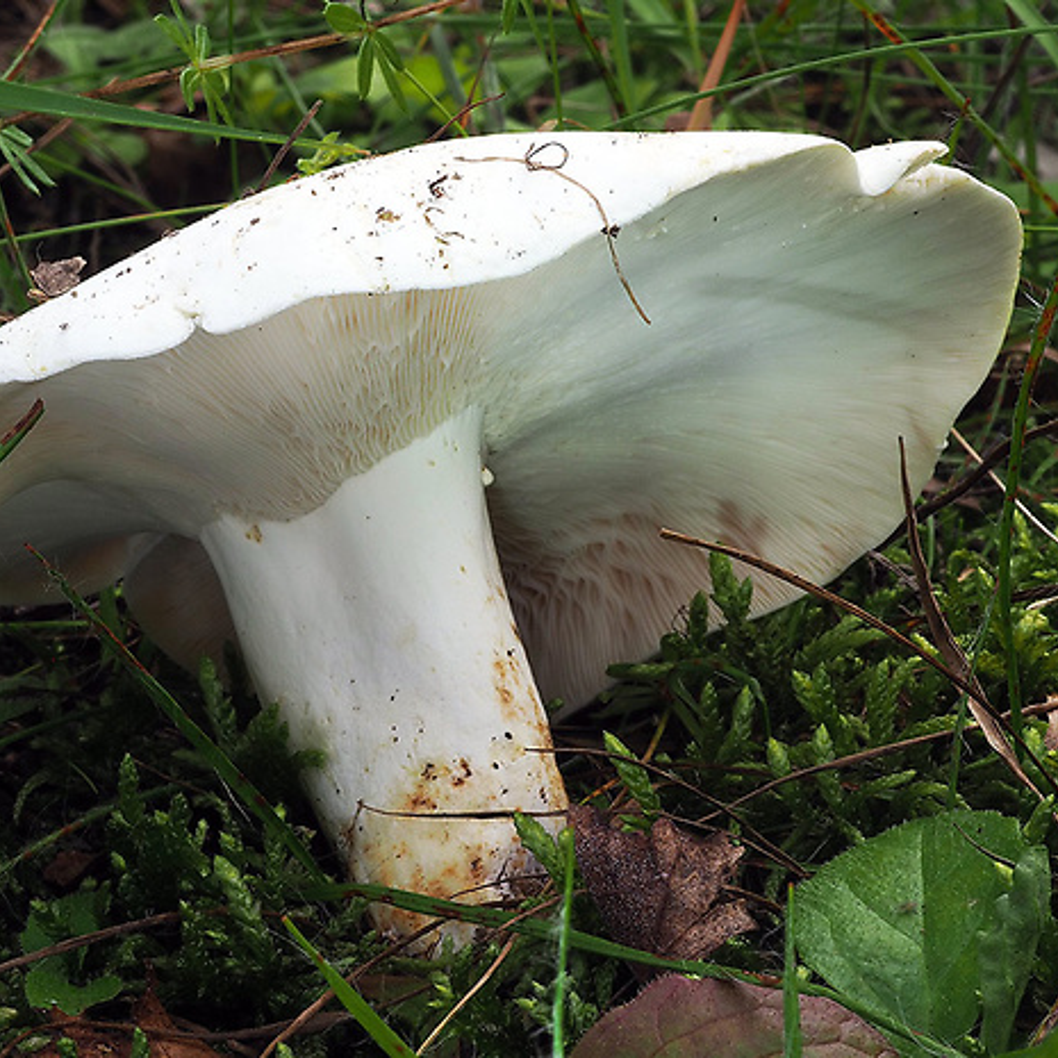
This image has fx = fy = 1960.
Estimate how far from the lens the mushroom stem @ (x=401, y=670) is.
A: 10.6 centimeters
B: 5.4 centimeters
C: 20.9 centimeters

C

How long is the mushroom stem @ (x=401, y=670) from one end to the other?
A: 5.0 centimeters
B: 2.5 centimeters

A

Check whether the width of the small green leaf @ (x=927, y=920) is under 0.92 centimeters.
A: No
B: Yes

A

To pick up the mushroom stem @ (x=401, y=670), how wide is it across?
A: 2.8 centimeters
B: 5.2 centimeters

A

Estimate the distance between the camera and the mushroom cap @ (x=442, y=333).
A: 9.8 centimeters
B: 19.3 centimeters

B

